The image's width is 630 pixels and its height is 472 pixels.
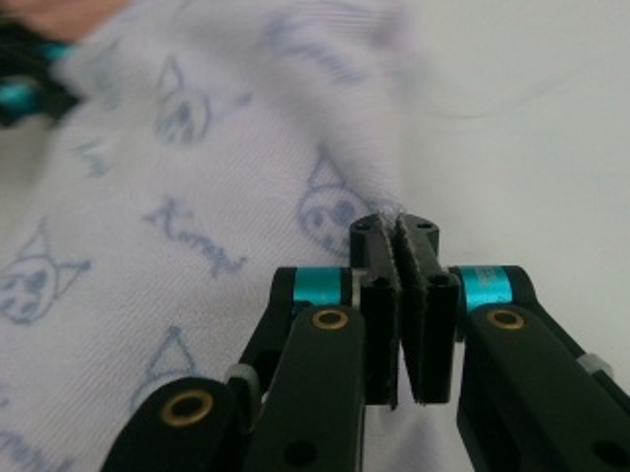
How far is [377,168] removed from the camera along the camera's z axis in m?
0.142

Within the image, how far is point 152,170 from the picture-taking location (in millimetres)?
177

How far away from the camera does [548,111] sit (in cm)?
19.4

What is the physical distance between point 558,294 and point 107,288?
16.2 centimetres

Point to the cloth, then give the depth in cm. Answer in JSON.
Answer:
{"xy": [174, 207], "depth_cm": 17.0}

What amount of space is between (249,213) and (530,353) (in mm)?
119

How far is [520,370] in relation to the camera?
0.192ft

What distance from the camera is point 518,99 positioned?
0.201m

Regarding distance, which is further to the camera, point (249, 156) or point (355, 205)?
point (249, 156)

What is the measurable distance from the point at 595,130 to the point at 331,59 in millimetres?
124

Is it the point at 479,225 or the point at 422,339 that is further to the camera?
the point at 479,225

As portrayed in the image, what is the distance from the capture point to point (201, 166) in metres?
0.173

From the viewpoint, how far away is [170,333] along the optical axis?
14.7cm

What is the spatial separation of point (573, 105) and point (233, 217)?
0.165m

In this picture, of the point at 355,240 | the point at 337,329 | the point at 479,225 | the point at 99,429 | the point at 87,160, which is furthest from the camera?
the point at 87,160

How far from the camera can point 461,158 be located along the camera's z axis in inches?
7.33

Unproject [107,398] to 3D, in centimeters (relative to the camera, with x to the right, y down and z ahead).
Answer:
(-6.3, 4.9, 13.4)

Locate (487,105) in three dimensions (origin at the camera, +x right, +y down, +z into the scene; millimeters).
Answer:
(84, -64, 202)
